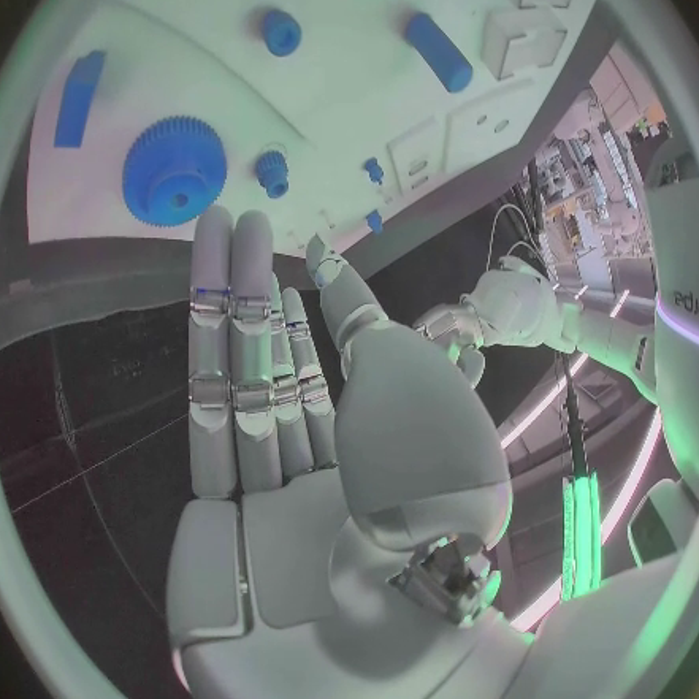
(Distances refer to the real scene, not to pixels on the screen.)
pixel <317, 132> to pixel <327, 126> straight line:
0.8 cm.
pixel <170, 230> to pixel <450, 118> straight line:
25.7 cm.
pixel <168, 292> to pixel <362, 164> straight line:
23.7 cm.
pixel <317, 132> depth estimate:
11.8 cm.
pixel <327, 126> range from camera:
11.5 cm.
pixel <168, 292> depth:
18.9 cm.
